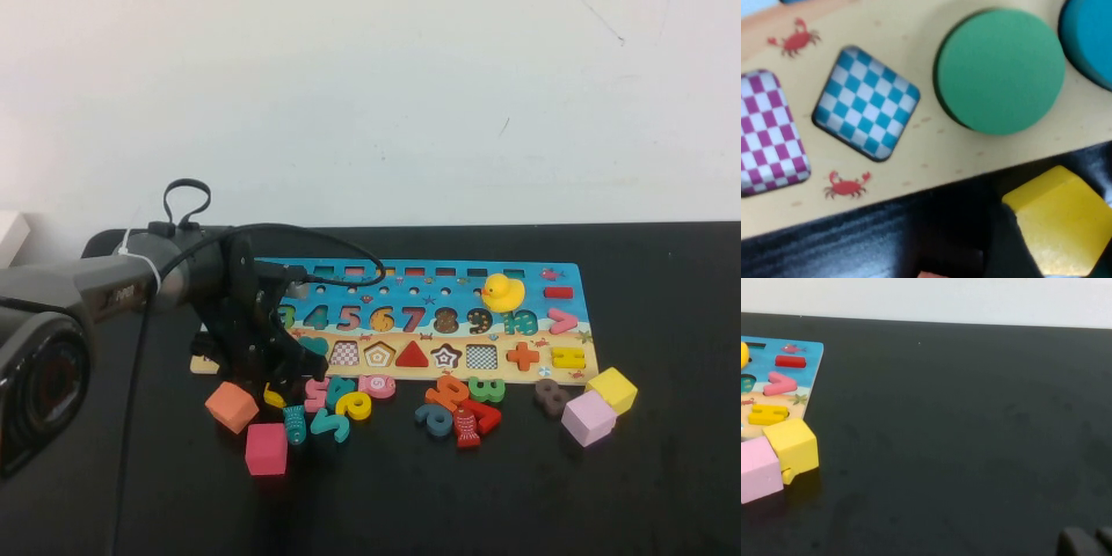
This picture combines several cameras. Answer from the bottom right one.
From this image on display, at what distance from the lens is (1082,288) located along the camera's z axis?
584mm

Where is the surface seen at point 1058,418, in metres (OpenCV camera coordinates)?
(0.126, 0.002, 0.463)

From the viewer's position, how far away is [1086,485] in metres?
0.40

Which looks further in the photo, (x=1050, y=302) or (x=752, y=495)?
(x=1050, y=302)

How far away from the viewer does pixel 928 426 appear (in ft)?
1.42

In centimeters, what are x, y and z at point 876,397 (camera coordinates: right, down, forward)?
(-4.8, -1.9, 45.7)

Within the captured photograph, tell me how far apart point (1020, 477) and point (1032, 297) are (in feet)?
0.91

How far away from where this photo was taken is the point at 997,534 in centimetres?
34.8

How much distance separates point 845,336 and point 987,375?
0.17 m

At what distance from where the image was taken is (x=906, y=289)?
56.8cm

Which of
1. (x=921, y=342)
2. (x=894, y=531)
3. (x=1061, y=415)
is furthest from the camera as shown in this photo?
(x=921, y=342)

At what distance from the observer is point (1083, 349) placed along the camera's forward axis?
22.47 inches

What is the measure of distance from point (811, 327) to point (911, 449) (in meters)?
0.23

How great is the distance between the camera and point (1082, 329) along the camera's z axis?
609 mm

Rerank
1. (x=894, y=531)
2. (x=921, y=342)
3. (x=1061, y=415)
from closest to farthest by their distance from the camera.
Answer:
(x=894, y=531), (x=1061, y=415), (x=921, y=342)

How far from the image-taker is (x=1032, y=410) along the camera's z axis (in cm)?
46.8

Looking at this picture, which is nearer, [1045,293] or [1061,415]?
[1061,415]

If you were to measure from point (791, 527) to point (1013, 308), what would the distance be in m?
0.39

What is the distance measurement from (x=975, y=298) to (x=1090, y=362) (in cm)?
15.2

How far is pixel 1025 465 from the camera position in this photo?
407mm

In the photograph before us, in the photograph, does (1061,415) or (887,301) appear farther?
(887,301)

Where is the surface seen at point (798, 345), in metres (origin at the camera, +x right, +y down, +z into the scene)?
(-0.138, -0.078, 0.510)

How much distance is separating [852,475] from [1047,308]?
0.35 m
